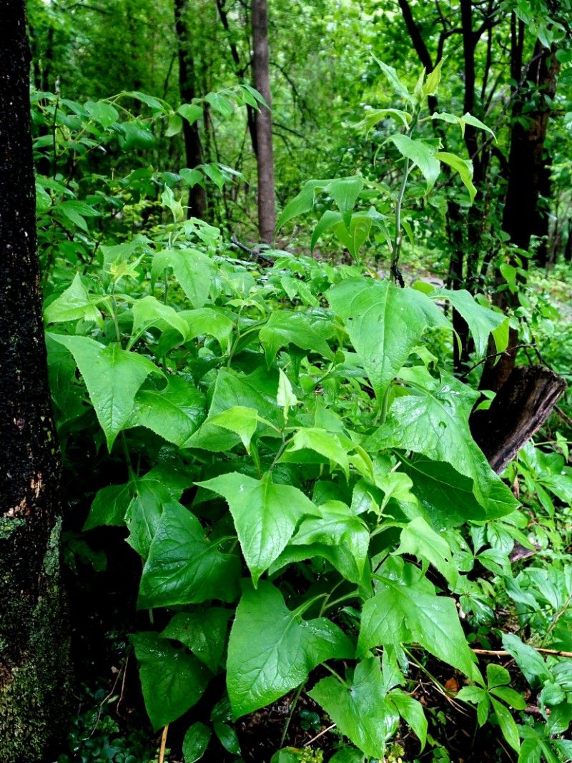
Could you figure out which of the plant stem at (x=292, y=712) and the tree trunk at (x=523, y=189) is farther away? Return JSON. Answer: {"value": "tree trunk"}
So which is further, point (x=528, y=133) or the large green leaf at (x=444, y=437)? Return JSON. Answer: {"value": "point (x=528, y=133)"}
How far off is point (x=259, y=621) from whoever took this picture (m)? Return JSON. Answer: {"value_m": 1.17}
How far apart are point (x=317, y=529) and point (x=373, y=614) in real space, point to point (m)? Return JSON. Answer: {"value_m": 0.18}
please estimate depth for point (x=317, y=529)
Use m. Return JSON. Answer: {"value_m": 1.10}
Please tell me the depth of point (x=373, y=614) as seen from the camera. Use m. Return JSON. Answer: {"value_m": 1.14}
